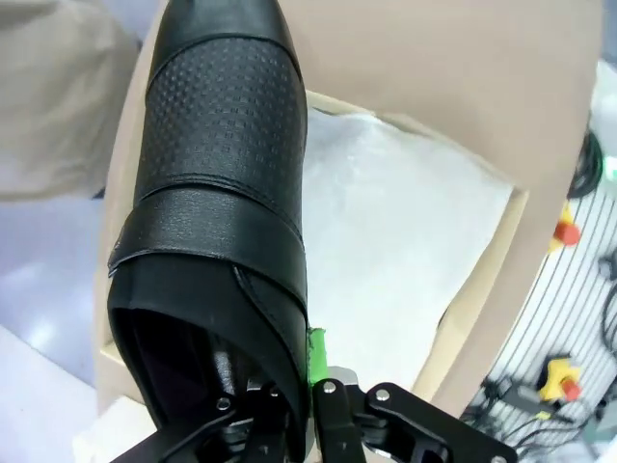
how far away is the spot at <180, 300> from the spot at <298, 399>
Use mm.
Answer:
44 mm.
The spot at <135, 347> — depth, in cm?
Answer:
10.3 cm.
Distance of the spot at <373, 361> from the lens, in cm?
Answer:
31.1 cm.
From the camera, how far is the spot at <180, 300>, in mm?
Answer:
83 mm.
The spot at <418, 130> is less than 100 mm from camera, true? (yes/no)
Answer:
No.
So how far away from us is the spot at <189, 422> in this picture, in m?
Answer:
0.085 m.
